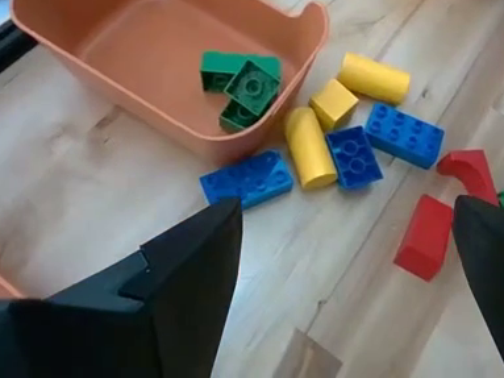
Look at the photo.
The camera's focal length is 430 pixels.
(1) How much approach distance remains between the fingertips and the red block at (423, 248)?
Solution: about 17.0 centimeters
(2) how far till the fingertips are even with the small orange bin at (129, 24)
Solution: about 30.5 centimeters
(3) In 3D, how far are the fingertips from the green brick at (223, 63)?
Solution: about 26.3 centimeters
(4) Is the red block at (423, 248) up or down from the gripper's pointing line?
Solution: down
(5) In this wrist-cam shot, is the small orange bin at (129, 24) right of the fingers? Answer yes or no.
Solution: no
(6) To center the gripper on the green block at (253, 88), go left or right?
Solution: left
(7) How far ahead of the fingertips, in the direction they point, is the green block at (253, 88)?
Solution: about 23.0 centimeters
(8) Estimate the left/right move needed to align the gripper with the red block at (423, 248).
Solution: 7.3 centimeters right
